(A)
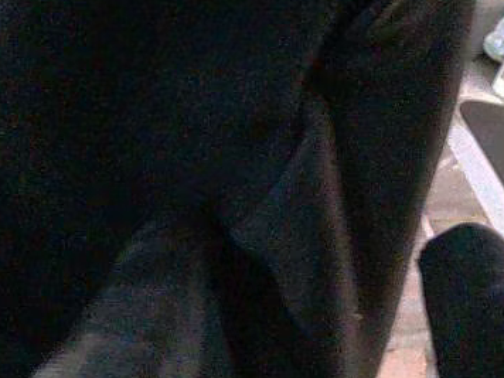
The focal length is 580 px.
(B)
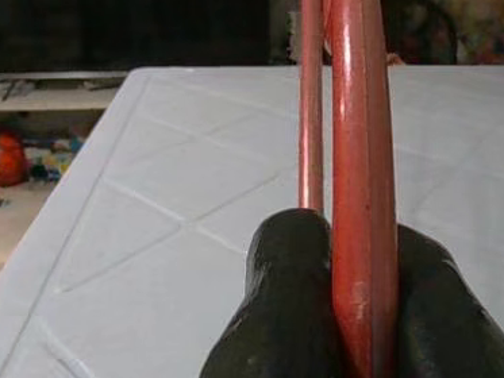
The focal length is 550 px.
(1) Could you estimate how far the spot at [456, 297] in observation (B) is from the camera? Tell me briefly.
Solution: 64mm or so.
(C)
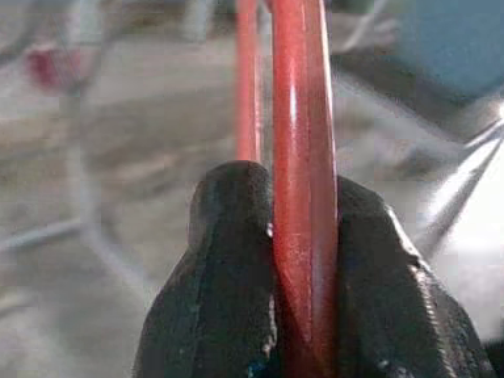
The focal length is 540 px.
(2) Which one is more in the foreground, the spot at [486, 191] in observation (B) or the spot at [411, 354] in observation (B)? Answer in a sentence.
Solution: I'd say the spot at [411, 354] in observation (B).
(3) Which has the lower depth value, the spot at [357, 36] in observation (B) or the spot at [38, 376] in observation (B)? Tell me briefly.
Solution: Should be the spot at [357, 36] in observation (B).
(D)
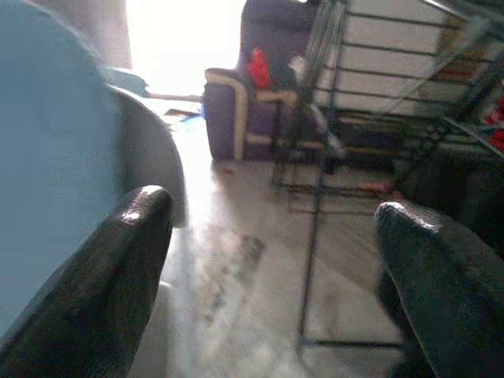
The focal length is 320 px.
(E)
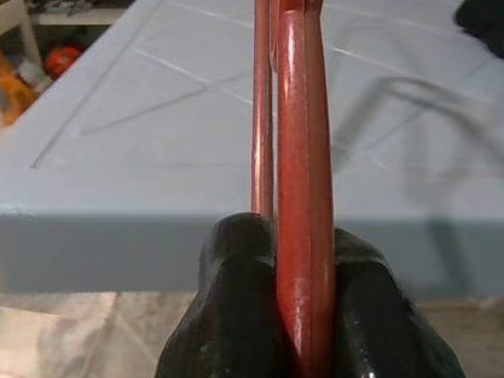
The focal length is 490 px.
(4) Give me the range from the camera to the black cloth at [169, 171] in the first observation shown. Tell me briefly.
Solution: About 97mm.
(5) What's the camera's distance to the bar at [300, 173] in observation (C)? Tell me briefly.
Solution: Close to 73mm.
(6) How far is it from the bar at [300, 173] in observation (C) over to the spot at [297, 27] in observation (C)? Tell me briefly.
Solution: About 23mm.
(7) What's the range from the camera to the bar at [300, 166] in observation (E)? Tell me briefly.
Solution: Roughly 70mm.
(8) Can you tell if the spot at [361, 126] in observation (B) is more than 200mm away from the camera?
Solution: No
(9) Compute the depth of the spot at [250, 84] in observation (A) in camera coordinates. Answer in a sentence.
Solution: I'd say 87mm.
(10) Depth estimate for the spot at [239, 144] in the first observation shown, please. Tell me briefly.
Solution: Maybe 92mm.
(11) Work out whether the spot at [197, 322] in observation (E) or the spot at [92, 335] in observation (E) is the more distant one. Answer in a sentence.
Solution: The spot at [92, 335] in observation (E) is further away.
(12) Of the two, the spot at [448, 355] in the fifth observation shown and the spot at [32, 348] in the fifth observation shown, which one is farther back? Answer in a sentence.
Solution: That would be the spot at [32, 348] in the fifth observation shown.
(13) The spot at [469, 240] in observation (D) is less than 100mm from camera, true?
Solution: Yes
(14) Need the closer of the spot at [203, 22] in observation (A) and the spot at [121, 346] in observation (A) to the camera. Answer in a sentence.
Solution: The spot at [121, 346] in observation (A) is closest.
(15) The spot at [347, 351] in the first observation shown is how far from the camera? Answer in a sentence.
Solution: It's about 102mm away.
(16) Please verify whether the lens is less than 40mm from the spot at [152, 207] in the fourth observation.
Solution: No
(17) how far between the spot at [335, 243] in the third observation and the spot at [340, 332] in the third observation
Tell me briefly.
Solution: Estimated: 12mm.
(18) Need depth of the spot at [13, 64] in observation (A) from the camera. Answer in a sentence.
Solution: That's 87mm.
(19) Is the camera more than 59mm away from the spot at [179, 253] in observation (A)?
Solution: Yes
